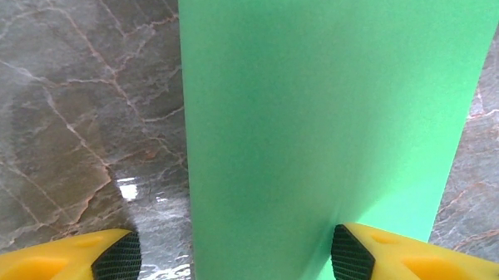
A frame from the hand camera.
Hey, is the hand aimed at the green sheet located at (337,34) to within about 3 cm?
[A] Yes
[B] No
[B]
How far must the end effector move forward until its tips are level with the green sheet?
1.0 cm.
